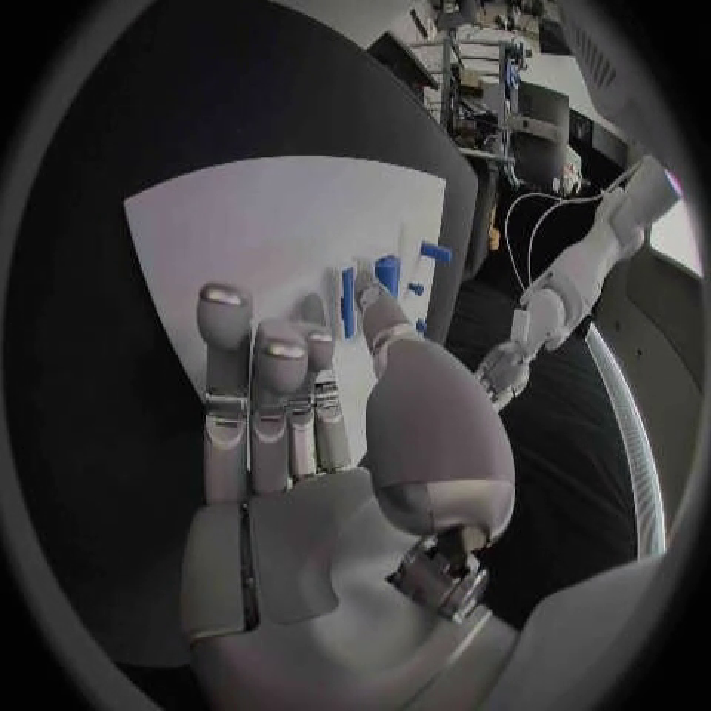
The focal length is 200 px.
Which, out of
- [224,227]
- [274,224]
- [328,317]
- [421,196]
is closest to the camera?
[224,227]

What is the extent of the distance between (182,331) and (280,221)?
76 mm

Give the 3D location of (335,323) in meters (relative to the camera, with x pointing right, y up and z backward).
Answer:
(-0.013, 0.022, -0.178)

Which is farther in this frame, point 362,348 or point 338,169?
point 362,348

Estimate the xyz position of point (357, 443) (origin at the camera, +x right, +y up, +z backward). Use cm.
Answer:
(1.4, -12.0, -32.2)

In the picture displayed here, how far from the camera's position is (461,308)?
7.007 feet

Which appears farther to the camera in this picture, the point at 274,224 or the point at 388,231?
the point at 388,231

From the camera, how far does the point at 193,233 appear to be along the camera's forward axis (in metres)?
0.072

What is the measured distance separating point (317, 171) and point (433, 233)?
0.807ft

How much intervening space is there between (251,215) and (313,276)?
59 millimetres

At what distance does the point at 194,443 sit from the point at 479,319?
8.137ft

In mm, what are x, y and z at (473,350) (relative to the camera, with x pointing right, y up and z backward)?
(1104, 30, -1581)

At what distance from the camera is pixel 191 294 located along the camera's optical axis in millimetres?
82

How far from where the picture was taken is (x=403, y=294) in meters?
0.265

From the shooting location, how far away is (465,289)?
2.562 m

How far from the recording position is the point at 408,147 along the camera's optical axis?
17.0 centimetres

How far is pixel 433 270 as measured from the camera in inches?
13.77

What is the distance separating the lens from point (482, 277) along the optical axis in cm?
272.3

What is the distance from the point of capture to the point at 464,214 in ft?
1.429

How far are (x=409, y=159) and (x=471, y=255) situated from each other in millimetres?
1393

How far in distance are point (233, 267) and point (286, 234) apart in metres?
0.038

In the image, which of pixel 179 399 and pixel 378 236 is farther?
pixel 378 236

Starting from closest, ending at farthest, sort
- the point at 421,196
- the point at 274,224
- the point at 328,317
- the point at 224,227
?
the point at 224,227
the point at 274,224
the point at 328,317
the point at 421,196
